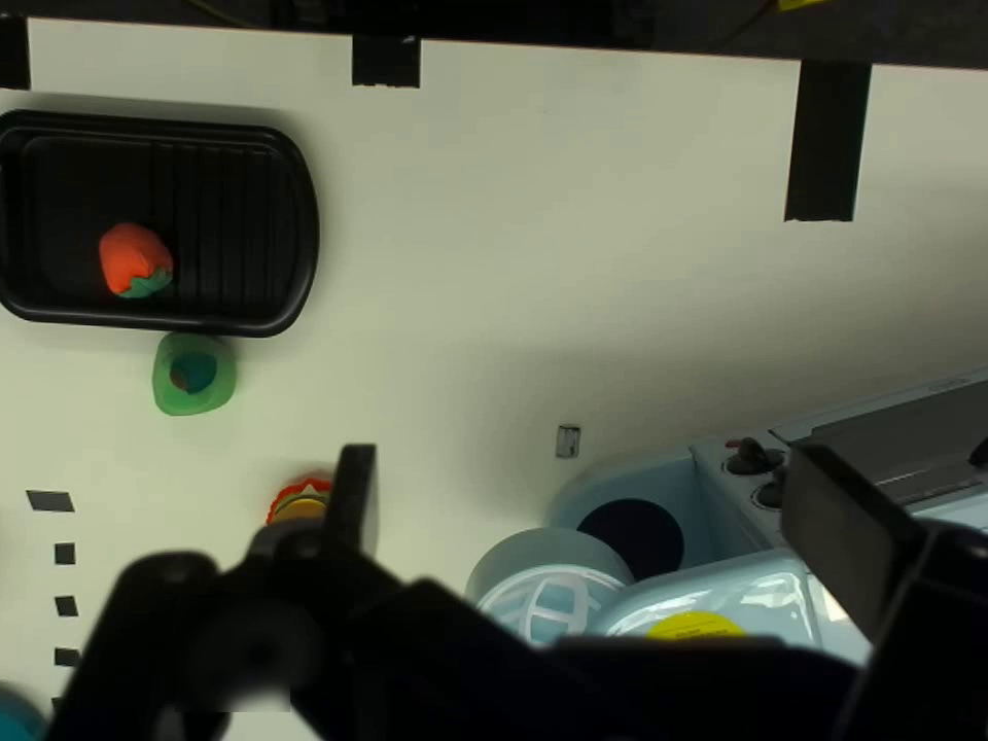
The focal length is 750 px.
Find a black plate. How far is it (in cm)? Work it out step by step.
Position in the image: (206, 181)
Edge pixels: (136, 327), (151, 120)
Apparent size = sqrt((151 - 136)^2 + (327 - 120)^2) = 208 px
Real size: about 15.3 cm
Distance from the camera = focal length * real size / apparent size = 750 * 15.3 / 208 = 55.2 cm
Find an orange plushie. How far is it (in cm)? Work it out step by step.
Position in the image: (133, 253)
Edge pixels: (127, 222), (145, 295)
Apparent size = sqrt((145 - 127)^2 + (295 - 222)^2) = 75 px
Real size: about 5.6 cm
Distance from the camera = focal length * real size / apparent size = 750 * 5.6 / 75 = 56.0 cm
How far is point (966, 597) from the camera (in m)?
0.096
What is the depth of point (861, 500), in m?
0.132
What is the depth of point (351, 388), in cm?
60.6
